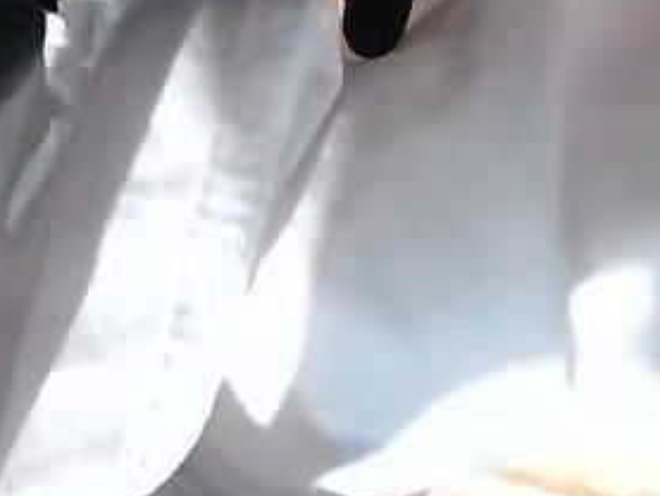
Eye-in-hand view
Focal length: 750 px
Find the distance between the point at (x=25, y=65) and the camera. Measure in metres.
0.059 metres
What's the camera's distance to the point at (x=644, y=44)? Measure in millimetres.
132 millimetres
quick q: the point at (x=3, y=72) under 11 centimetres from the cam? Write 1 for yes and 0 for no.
1
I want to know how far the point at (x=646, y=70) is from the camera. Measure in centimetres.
13.1 centimetres
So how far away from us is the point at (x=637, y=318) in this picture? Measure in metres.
0.125 metres
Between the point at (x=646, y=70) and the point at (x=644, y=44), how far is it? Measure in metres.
0.004 metres
